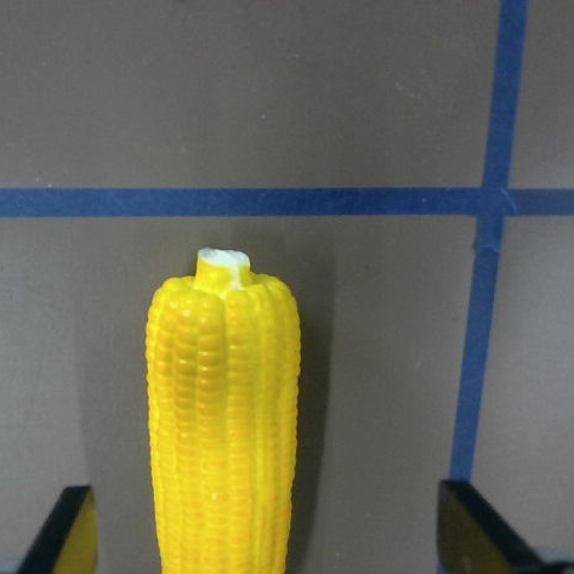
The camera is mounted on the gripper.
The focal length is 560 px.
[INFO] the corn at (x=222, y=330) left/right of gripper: left
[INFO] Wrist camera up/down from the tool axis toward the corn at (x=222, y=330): up
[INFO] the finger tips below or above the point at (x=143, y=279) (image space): below
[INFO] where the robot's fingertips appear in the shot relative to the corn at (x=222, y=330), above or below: below
